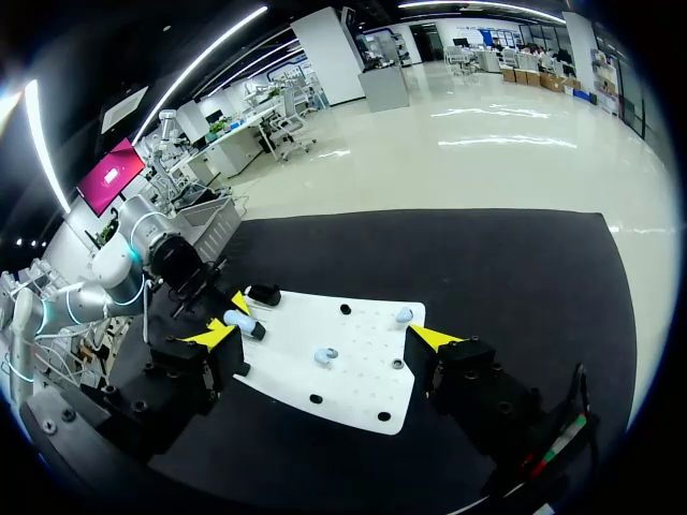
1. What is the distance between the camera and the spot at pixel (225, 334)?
around 8.6 cm
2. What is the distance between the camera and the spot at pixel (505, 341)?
around 18.5 cm
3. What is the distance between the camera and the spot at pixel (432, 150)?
around 191.9 cm
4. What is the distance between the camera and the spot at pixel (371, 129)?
around 280.0 cm
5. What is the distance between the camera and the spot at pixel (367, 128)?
around 287.9 cm
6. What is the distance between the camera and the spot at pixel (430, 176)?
around 165.9 cm
